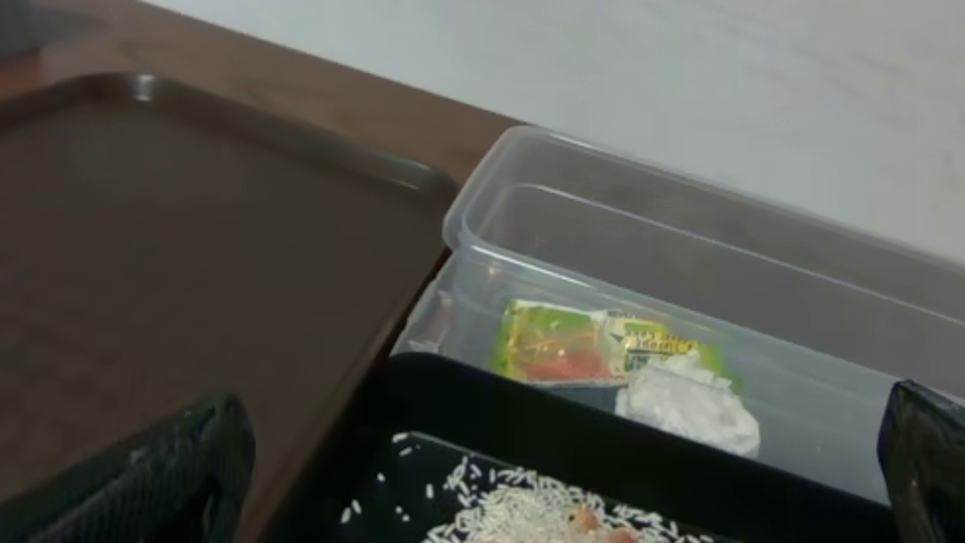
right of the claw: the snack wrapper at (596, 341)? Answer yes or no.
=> yes
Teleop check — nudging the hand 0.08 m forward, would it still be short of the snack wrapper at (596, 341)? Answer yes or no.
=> yes
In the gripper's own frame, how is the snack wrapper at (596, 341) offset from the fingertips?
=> right by 0.019 m, down by 0.102 m, forward by 0.166 m
